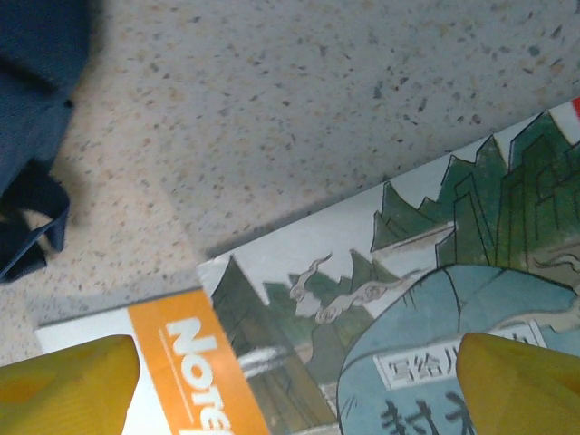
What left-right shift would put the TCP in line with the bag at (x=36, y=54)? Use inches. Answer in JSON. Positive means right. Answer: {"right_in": -4.0}
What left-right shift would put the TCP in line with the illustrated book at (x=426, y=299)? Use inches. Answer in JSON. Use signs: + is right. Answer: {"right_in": 1.8}
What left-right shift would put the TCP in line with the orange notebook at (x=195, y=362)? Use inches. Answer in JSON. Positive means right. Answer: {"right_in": -1.9}
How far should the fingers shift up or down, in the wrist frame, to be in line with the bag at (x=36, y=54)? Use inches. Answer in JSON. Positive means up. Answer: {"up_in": 2.7}
